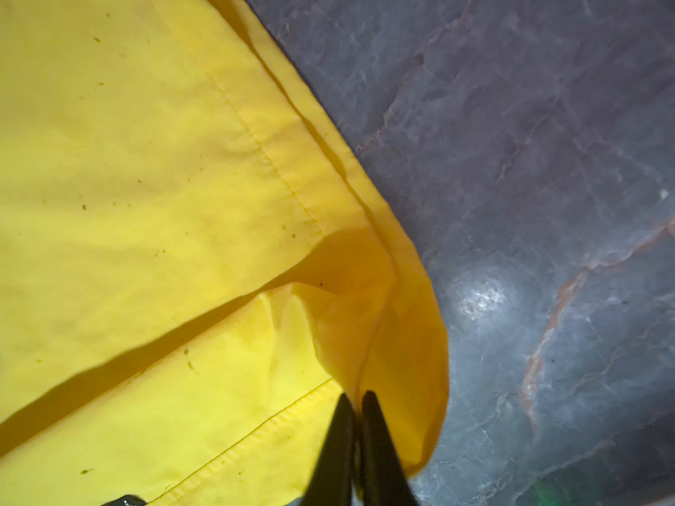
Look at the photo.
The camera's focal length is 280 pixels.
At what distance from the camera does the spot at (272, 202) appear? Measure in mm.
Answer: The depth is 142 mm.
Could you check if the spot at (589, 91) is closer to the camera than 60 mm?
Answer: No
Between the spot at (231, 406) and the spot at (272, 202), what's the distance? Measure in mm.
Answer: Close to 104 mm.
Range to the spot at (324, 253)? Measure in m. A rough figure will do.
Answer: Roughly 0.14 m from the viewpoint.
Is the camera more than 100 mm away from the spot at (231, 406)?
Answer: Yes
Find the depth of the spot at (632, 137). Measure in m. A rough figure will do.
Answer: Maybe 0.11 m.
